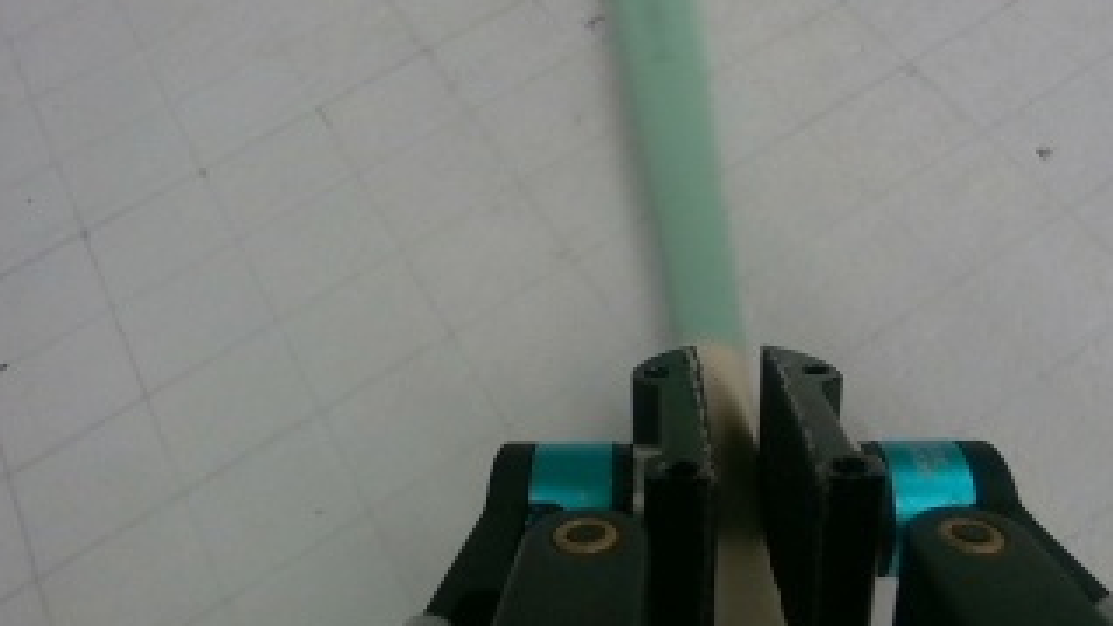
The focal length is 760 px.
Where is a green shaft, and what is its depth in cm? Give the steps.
Location: (663, 82)
Edges: (640, 162), (717, 151)
Size in the image = sqrt((717 - 640)^2 + (162 - 151)^2) = 78 px
Actual size: about 1.4 cm
Depth = focal length * actual size / size in the image = 760 * 1.4 / 78 = 13.6 cm
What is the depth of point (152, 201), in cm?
14.0
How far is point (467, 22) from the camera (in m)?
0.151
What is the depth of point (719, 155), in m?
0.133
